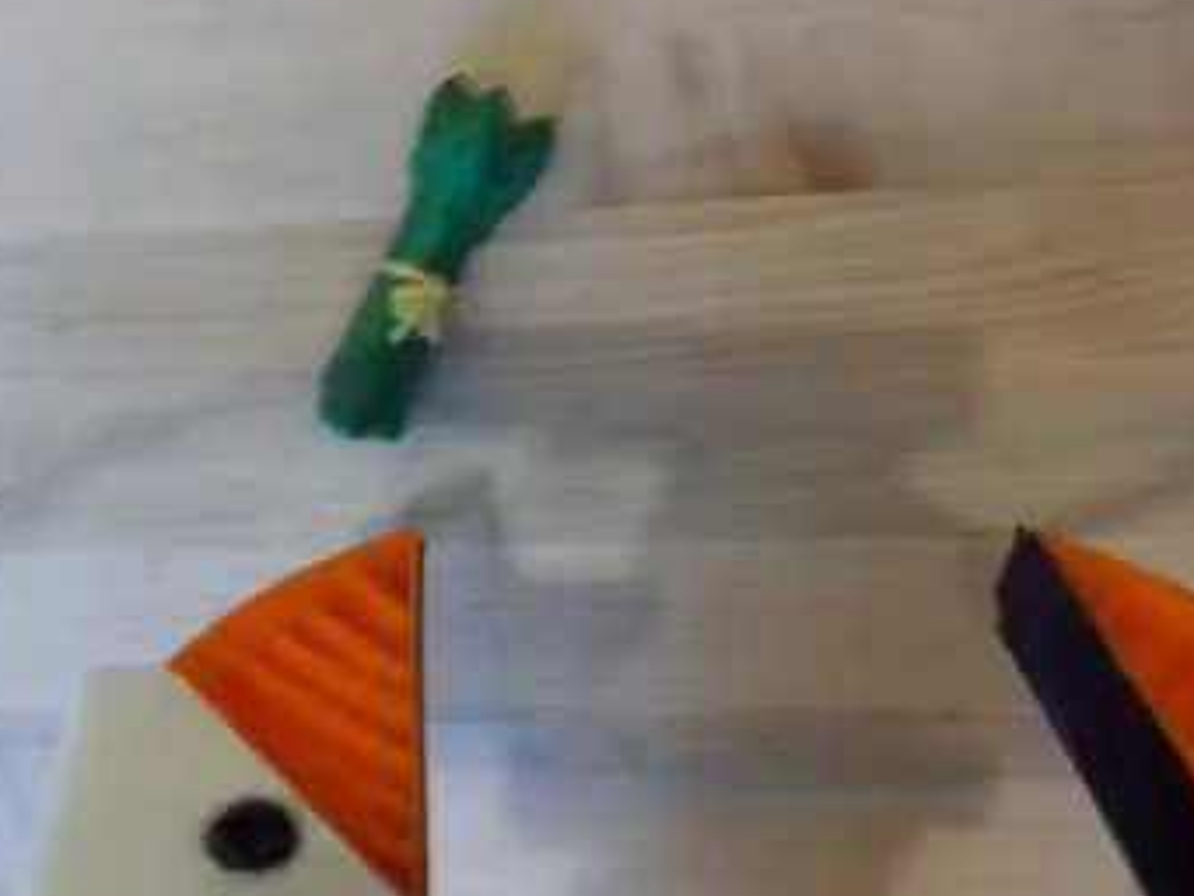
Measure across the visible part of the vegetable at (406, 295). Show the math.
Real size ≈ 9.7 cm
Edge pixels: (337, 433), (508, 92)
Apparent size = √((508 - 337)² + (433 - 92)²) = 381 px
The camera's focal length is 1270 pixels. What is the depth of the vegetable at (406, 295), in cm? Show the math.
Distance = focal length × real size / apparent size = 1270 × 9.7 / 381 = 32.3 cm
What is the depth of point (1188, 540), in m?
0.329
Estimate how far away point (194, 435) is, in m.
0.361
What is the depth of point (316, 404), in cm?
35.6
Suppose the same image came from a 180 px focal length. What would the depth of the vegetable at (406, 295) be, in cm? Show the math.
Distance = focal length × real size / apparent size = 180 × 9.7 / 381 = 4.6 cm
